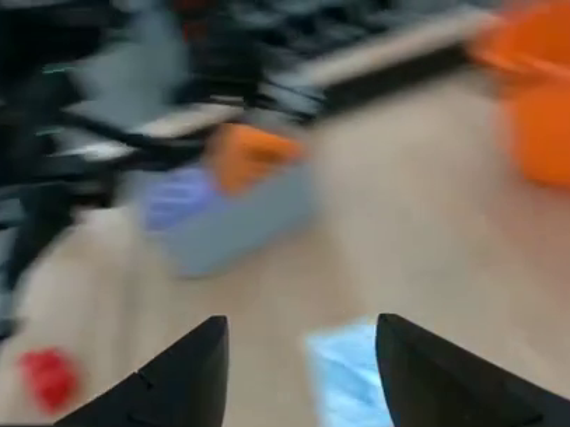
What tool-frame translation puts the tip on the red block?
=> The move is 21.8 cm left, 20.7 cm down and 28.3 cm forward.
